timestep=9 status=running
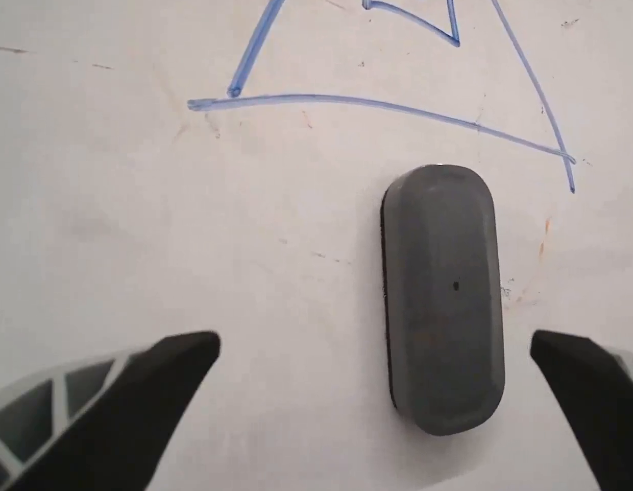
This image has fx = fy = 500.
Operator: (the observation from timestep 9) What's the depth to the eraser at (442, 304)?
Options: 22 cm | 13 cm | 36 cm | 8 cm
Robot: 22 cm
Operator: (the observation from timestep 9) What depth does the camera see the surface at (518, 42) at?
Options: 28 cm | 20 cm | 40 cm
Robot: 28 cm
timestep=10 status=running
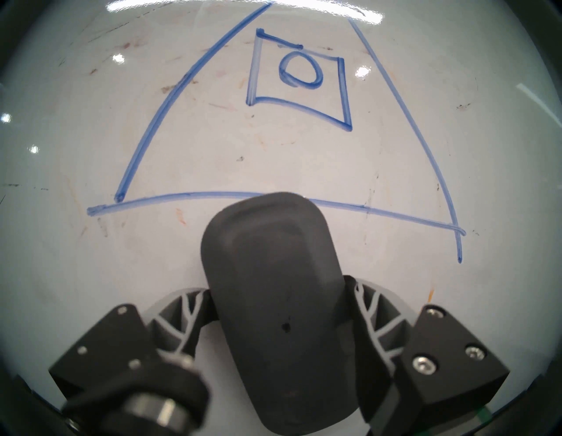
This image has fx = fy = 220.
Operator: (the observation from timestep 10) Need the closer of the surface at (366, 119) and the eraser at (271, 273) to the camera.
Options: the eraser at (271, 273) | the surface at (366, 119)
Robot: the eraser at (271, 273)
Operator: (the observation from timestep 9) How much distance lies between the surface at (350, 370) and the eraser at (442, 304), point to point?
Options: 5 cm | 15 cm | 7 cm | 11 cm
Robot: 5 cm
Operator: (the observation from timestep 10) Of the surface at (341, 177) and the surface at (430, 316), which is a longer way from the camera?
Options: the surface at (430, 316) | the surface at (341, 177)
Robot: the surface at (341, 177)
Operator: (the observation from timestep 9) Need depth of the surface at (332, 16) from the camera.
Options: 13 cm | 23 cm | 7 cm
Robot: 23 cm
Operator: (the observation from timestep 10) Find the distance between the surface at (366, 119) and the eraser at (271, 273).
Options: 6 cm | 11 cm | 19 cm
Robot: 11 cm
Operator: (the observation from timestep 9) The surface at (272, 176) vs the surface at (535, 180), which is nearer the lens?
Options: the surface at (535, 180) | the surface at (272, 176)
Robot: the surface at (272, 176)
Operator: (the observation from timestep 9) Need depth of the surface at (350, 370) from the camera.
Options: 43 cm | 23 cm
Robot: 23 cm
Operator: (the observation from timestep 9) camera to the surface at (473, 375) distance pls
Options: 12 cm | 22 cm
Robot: 22 cm
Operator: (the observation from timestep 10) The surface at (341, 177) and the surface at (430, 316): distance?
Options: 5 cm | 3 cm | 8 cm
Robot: 8 cm
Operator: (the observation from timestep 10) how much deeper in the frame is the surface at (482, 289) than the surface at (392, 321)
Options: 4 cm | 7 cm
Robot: 7 cm
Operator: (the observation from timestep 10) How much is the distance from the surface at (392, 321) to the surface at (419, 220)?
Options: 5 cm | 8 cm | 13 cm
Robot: 8 cm
